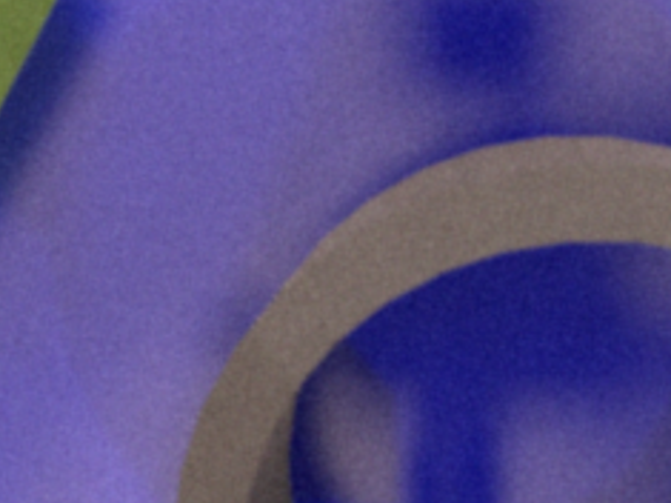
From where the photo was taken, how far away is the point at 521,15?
0.103m

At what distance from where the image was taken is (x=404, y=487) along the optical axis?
0.120 m

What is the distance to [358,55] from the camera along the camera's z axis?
107 mm

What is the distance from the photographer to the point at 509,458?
0.384 ft
